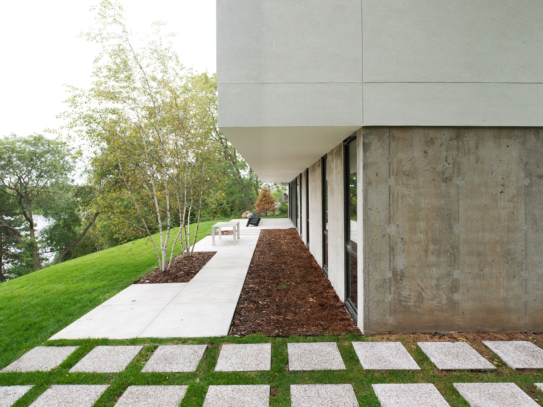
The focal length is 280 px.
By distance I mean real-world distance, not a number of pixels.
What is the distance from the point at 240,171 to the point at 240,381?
2449 cm

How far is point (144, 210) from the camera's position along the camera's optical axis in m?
6.56

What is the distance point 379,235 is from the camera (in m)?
3.38

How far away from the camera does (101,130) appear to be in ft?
18.9

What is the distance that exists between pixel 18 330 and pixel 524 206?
6782 millimetres

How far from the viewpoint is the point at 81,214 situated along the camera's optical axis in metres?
19.0

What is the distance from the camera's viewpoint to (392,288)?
133 inches

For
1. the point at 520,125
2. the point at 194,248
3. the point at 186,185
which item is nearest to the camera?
the point at 520,125

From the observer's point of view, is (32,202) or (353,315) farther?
(32,202)

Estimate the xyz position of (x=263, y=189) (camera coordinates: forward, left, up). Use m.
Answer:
(23.47, 0.70, 1.18)

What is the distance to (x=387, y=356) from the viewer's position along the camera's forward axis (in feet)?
9.60

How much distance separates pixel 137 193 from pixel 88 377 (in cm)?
441

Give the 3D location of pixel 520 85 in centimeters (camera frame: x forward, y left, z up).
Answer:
(333, -296, 140)

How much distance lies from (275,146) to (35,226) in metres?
22.3

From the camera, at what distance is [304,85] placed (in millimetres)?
3314

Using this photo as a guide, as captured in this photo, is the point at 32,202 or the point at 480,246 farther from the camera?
the point at 32,202

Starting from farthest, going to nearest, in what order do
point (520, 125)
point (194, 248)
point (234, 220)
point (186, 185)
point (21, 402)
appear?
point (234, 220), point (194, 248), point (186, 185), point (520, 125), point (21, 402)

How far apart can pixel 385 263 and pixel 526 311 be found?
1.81 meters

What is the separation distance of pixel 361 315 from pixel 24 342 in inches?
165

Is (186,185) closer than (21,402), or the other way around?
(21,402)

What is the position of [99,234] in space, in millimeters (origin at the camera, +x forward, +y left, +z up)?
(21384, 13190, -2339)

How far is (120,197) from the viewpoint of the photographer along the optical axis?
615 centimetres

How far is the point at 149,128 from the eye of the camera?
6.29 metres
